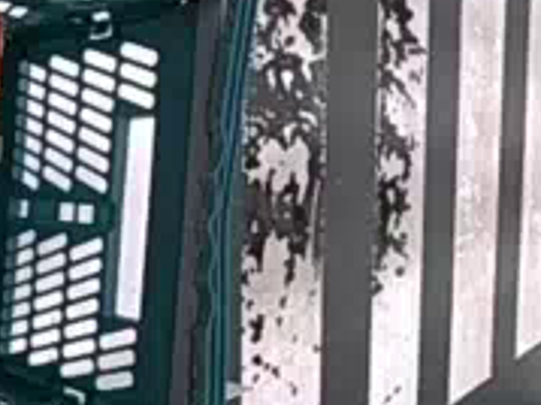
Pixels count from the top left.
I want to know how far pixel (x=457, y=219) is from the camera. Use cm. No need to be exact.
295 cm
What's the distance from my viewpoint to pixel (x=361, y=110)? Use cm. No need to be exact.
222 cm
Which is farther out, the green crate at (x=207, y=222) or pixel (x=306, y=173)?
Pixel (x=306, y=173)
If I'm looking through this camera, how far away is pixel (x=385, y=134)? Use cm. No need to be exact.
236 cm
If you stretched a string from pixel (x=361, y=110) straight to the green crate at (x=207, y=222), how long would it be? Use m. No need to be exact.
2.00 m
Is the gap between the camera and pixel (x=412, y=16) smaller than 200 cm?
No
